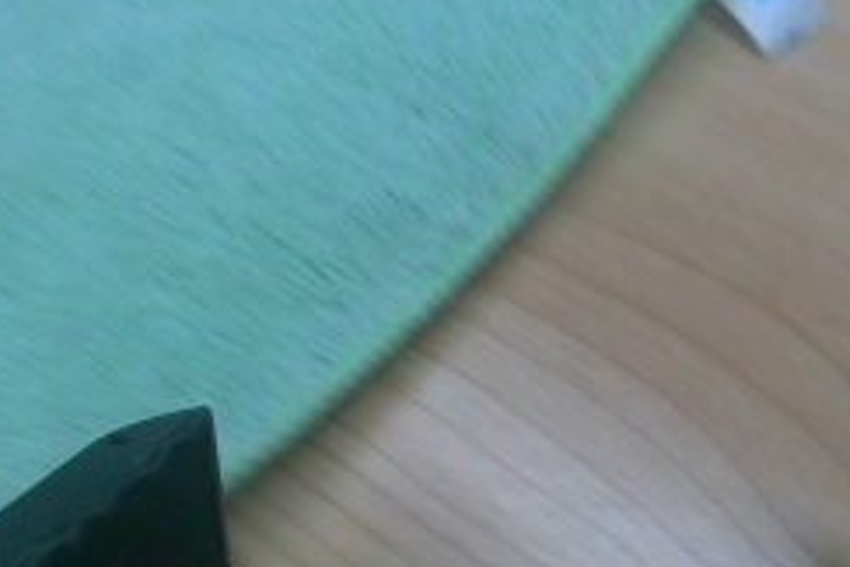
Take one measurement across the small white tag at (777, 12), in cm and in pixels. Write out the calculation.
True size ≈ 2.2 cm
Edge pixels: (725, 12), (823, 12)
Size in the image = 823 - 725 = 98 px
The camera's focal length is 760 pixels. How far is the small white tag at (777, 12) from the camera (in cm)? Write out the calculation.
Depth = focal length * true size / size in the image = 760 * 2.2 / 98 = 17.1 cm
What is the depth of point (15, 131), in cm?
15.7
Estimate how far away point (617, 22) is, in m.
0.170
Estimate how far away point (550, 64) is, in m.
0.164
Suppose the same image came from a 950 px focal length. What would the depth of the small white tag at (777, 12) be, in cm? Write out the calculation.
Depth = focal length * true size / size in the image = 950 * 2.2 / 98 = 21.3 cm
